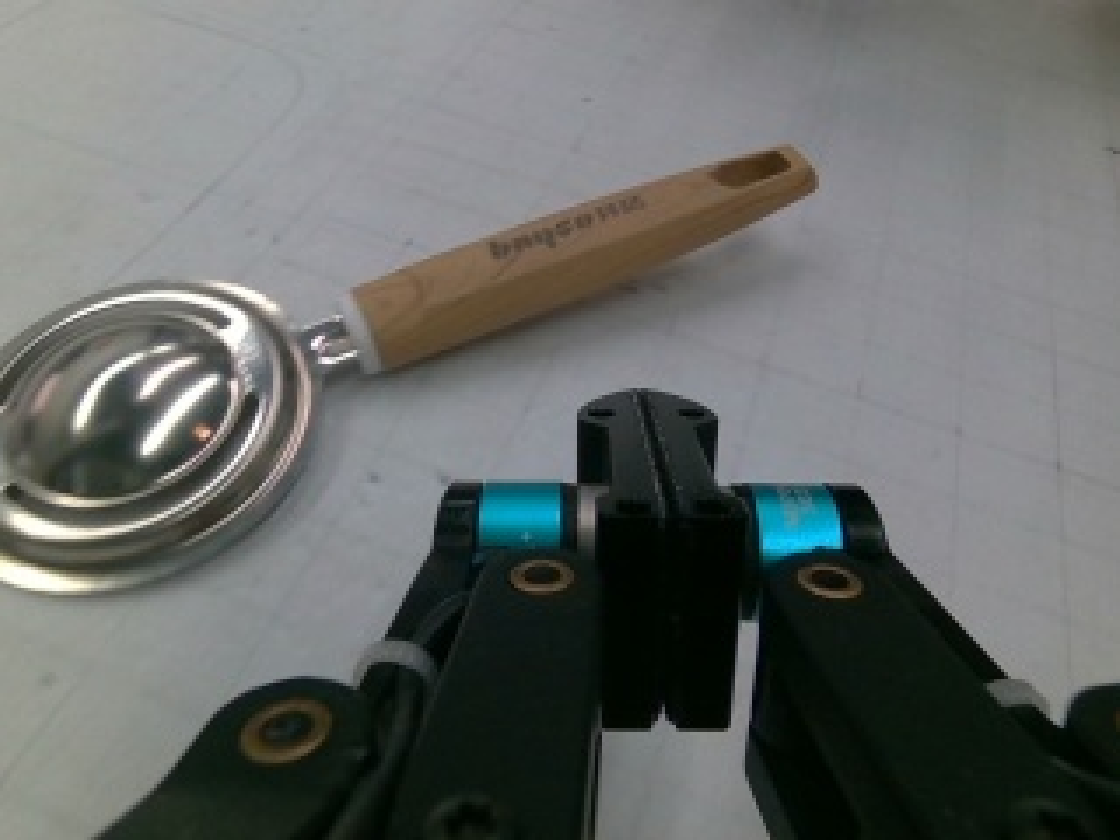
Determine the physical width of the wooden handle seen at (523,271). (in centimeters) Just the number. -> 2.0
